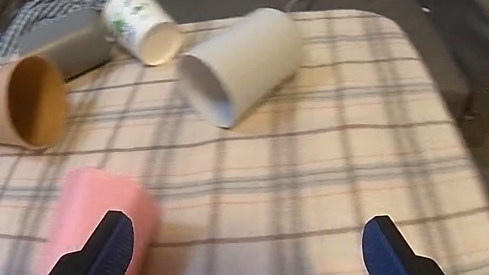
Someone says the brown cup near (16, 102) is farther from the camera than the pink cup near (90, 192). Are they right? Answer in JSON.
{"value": "yes"}
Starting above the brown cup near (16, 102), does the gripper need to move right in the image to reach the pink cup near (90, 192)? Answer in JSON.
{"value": "yes"}
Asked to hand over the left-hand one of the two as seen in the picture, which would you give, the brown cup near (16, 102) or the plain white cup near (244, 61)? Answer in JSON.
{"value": "the brown cup"}
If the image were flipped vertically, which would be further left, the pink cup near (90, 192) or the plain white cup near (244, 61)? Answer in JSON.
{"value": "the pink cup"}
